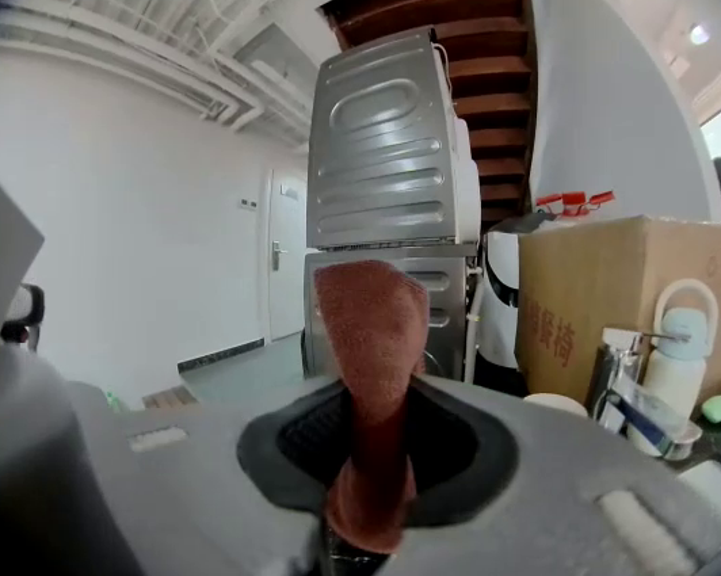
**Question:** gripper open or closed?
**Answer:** Closed on the cloth

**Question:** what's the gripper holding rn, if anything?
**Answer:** It's holding a reddish-brown cloth.

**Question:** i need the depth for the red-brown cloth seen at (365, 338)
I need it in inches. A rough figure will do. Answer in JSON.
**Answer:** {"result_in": 4}

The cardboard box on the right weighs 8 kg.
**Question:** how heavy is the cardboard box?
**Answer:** The cardboard box weighs 8 kg.

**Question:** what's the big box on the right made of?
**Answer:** It looks like cardboard.

